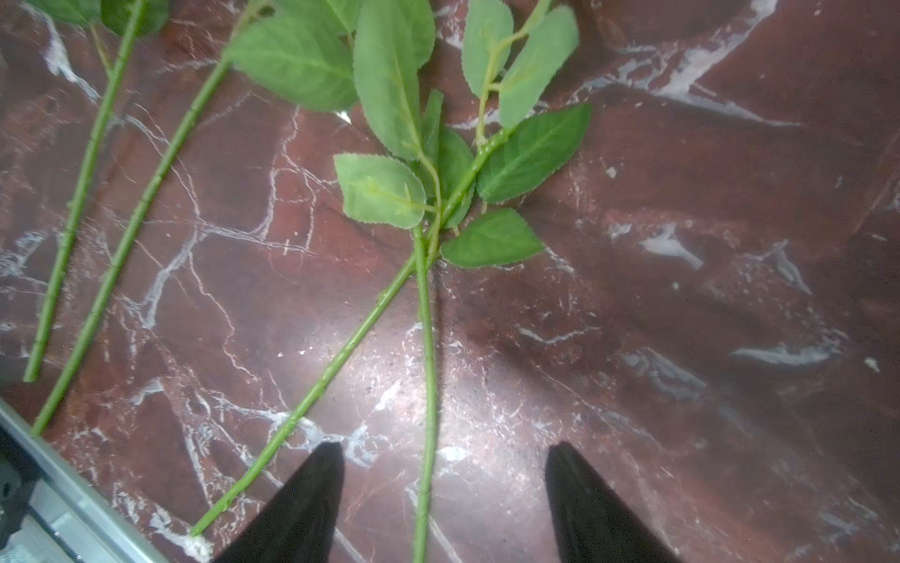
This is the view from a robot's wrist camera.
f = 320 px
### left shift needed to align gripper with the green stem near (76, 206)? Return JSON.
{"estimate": true}

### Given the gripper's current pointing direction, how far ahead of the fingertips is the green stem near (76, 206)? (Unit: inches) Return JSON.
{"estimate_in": 6.3}

